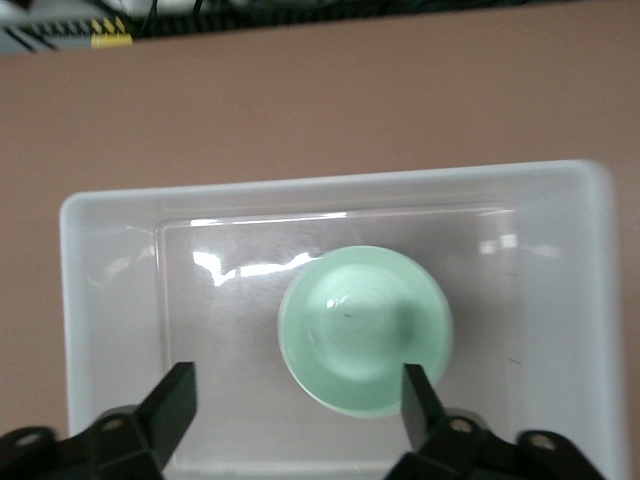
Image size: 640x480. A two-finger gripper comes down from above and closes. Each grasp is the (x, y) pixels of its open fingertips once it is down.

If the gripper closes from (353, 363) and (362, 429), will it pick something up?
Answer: Yes

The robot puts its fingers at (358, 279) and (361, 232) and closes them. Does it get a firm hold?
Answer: No

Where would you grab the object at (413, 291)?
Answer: [[372, 432], [373, 351]]

